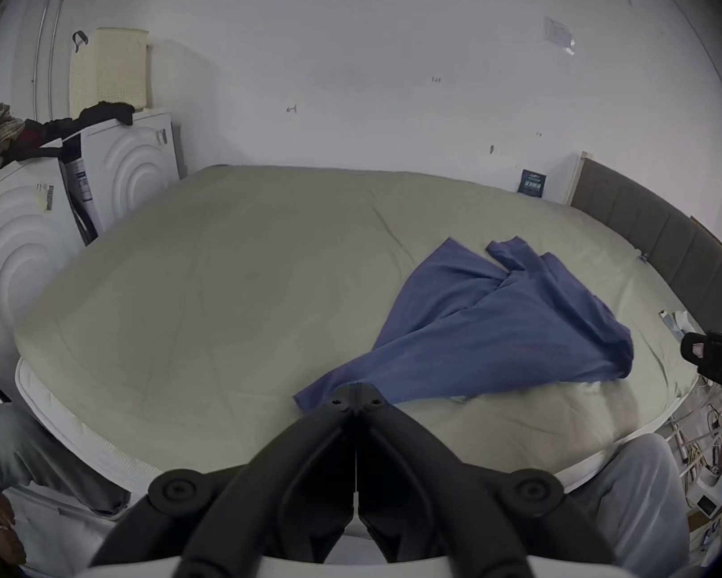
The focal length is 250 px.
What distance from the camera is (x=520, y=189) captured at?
3.800ft

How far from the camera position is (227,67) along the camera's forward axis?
0.762 m

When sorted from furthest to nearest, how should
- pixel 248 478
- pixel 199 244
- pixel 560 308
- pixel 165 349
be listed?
pixel 199 244 > pixel 560 308 > pixel 165 349 > pixel 248 478

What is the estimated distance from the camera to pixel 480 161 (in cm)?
108.0

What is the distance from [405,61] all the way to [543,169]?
3.023ft

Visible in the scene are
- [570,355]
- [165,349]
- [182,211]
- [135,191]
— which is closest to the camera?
[165,349]

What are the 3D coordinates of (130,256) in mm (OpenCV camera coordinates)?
(-512, -64, 409)

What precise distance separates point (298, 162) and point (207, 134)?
51.9 cm

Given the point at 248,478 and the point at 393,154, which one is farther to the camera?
the point at 393,154

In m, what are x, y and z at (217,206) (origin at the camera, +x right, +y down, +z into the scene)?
(-0.401, -0.226, 0.612)

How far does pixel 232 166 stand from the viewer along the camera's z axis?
978mm

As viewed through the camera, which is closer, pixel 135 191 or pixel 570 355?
pixel 570 355

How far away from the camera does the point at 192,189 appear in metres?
0.724

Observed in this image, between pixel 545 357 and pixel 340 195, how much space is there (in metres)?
0.656

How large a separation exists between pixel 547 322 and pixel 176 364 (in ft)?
1.859

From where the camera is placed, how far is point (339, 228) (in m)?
0.548

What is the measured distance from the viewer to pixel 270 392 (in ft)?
0.842

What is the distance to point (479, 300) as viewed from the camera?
15.45 inches

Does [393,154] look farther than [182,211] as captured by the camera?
Yes

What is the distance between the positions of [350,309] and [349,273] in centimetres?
8.5

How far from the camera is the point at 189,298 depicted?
0.346 m

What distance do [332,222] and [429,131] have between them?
2.657 feet

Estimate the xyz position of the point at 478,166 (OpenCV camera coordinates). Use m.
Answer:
(0.597, -0.608, 1.096)
